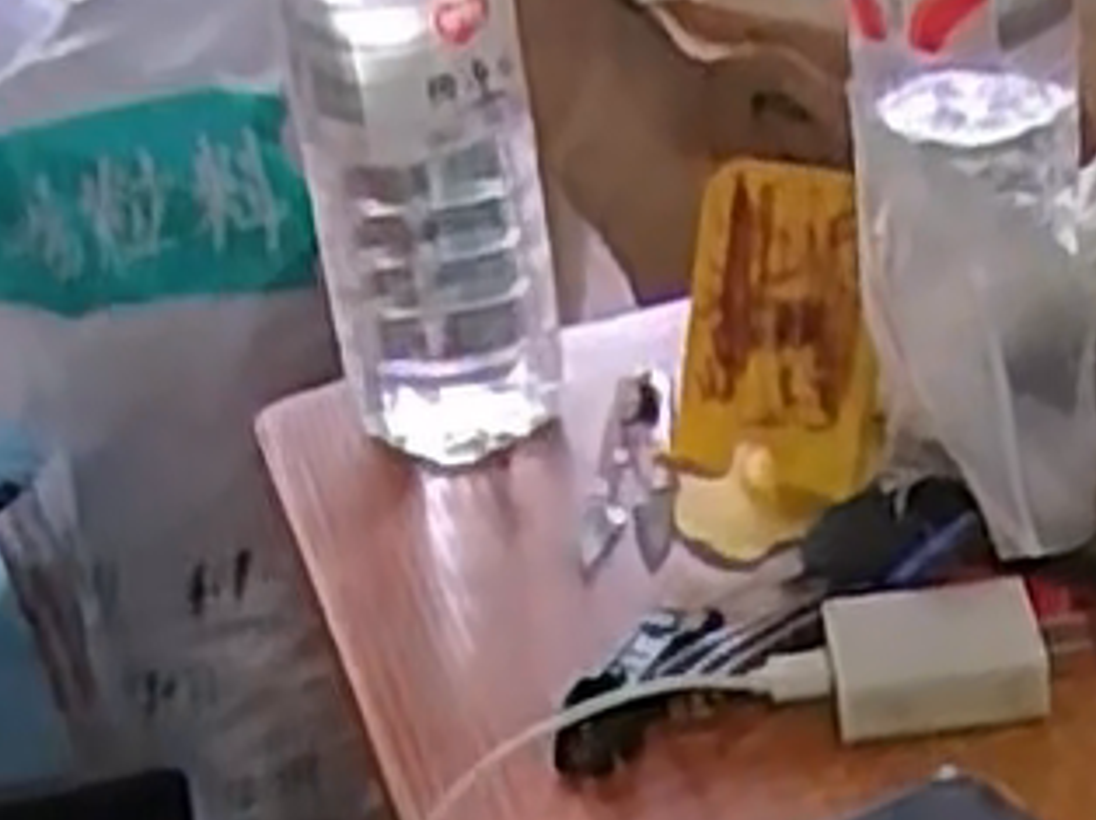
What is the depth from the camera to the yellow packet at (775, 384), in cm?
65.3
